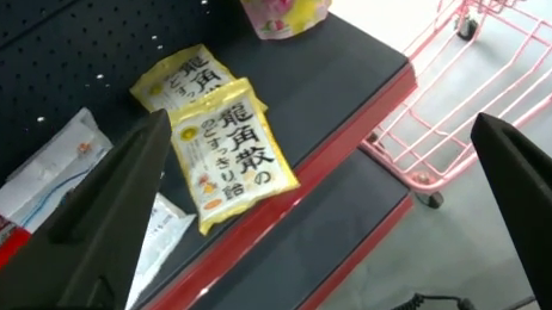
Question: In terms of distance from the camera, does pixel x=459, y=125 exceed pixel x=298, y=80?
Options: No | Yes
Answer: Yes

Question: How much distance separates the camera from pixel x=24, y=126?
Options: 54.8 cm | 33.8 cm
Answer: 54.8 cm

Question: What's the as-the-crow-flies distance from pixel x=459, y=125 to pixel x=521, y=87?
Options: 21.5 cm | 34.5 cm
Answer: 21.5 cm

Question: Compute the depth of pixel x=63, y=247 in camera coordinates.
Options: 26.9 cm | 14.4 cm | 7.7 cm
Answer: 7.7 cm

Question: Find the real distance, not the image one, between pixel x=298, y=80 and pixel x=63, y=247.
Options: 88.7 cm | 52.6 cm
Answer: 52.6 cm

